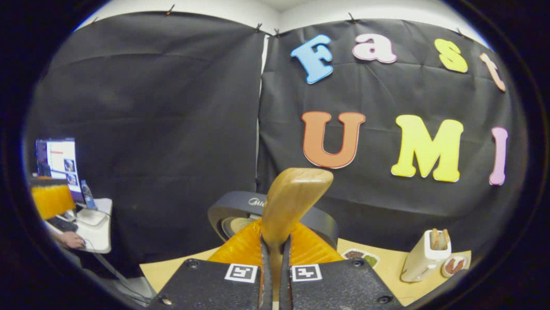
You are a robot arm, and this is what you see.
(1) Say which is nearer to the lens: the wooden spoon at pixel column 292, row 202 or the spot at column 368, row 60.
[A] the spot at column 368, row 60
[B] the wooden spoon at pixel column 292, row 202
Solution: B
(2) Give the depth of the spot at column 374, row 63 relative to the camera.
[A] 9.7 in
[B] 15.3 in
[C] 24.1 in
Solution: C
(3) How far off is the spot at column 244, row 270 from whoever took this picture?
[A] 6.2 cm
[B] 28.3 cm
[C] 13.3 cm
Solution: A
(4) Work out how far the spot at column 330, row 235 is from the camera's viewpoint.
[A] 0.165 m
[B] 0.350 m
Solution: A
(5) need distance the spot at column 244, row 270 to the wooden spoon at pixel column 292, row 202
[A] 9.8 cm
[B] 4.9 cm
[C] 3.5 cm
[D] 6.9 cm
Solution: B
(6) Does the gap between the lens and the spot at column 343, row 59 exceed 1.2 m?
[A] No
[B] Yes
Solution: A
